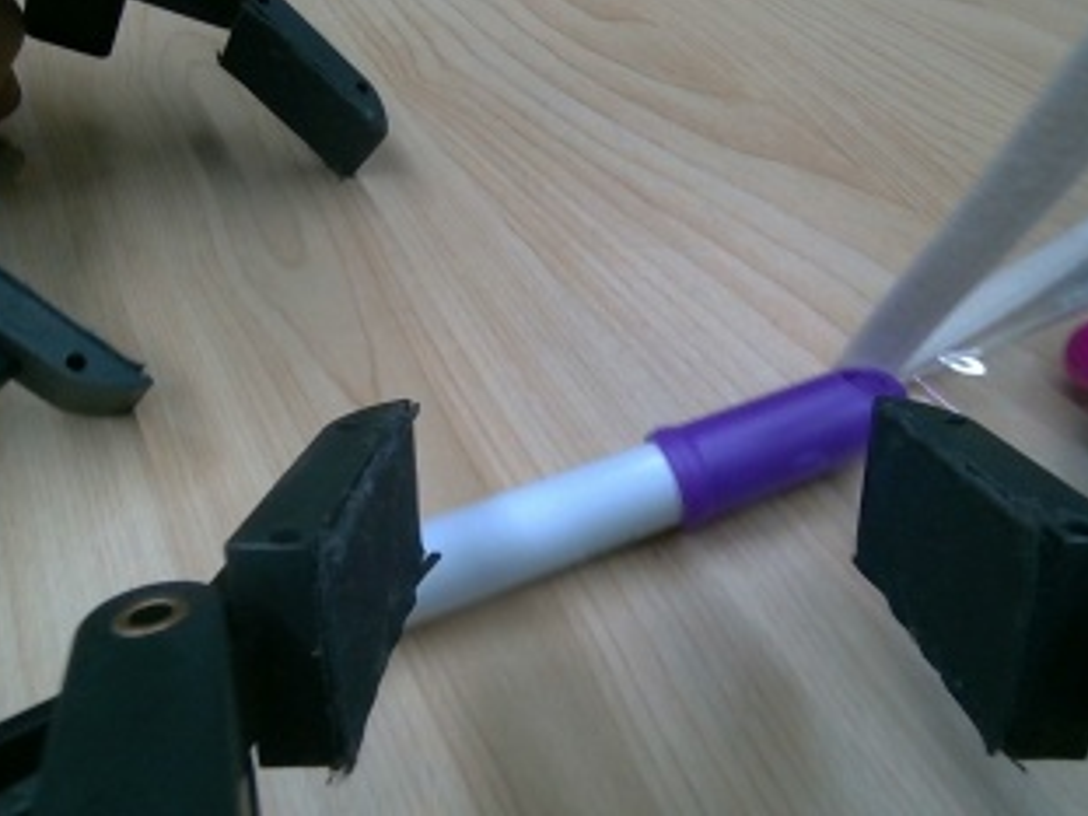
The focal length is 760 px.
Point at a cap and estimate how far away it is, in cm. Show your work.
Location: (771, 443)
Edge pixels: (770, 395), (800, 485)
Size in the image = √((800 − 770)² + (485 − 395)²) = 95 px
True size ≈ 1.6 cm
Distance from the camera = focal length × true size / size in the image = 760 × 1.6 / 95 = 12.8 cm
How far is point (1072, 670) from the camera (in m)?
0.067
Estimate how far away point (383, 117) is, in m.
0.178
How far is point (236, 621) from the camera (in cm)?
6.5
